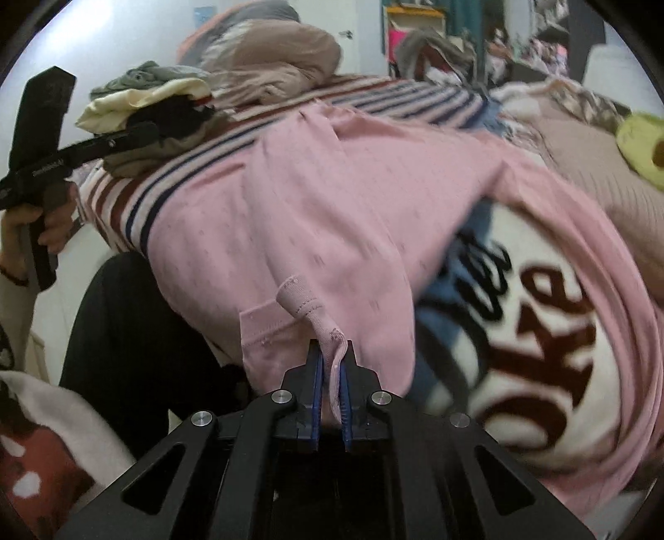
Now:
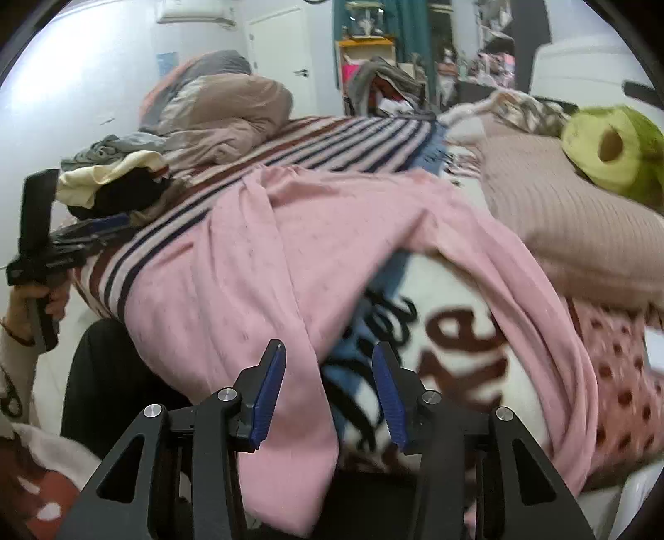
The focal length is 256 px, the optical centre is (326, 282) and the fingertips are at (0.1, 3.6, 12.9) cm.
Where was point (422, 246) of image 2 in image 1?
[506, 197]
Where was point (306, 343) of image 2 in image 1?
[400, 274]
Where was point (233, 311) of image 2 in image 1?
[300, 230]
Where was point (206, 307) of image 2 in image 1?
[263, 223]
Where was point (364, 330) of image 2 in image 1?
[461, 270]
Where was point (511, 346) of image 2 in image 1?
[597, 313]
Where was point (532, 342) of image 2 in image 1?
[616, 312]
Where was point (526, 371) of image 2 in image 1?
[610, 342]
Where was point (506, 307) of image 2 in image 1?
[593, 272]
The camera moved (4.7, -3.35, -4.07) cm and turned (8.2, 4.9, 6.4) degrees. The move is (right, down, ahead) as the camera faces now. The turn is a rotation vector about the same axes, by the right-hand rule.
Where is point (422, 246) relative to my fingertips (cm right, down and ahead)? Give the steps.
Same point in image 1: (506, 197)
Lens distortion: too large to triangulate
Estimated depth ~ 26.4 cm
Right of the camera ~ 10.5 cm
Down from the camera ~ -3.9 cm
Offset = (right, down, depth) - fingertips = (10.5, -3.9, 26.4) - (0.1, 3.6, 12.9) = (10.4, -7.5, 13.5) cm
If I closed now, would that point be between the fingertips? no
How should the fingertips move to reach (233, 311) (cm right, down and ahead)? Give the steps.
Same point in image 1: (300, 230)
Lens distortion: too large to triangulate
Estimated depth ~ 21.1 cm
Right of the camera ~ -8.1 cm
Down from the camera ~ 2.5 cm
Offset = (right, down, depth) - fingertips = (-8.1, 2.5, 21.1) - (0.1, 3.6, 12.9) = (-8.2, -1.1, 8.2) cm
If I closed now, would that point be between the fingertips? no
